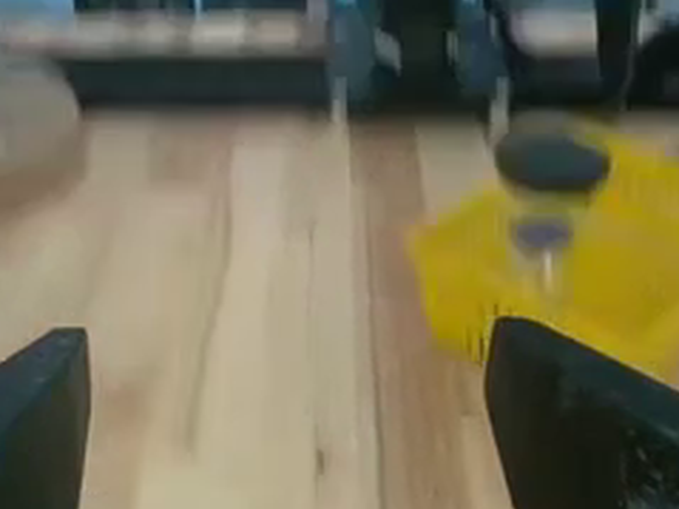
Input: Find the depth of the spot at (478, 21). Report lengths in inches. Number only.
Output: 26.1
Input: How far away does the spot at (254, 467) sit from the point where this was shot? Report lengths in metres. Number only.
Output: 0.380
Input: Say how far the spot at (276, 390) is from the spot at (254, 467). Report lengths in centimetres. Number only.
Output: 4.7
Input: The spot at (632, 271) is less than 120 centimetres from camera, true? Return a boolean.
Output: True
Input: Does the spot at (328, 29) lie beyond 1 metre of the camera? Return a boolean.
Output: False
